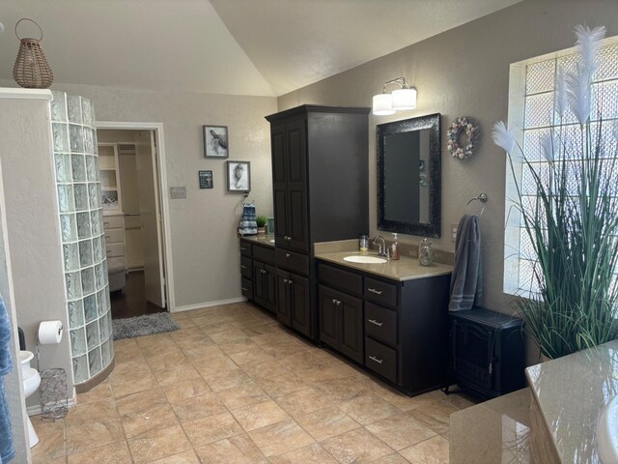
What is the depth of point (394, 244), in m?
3.750
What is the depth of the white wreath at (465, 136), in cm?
314.6
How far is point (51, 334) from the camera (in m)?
2.963
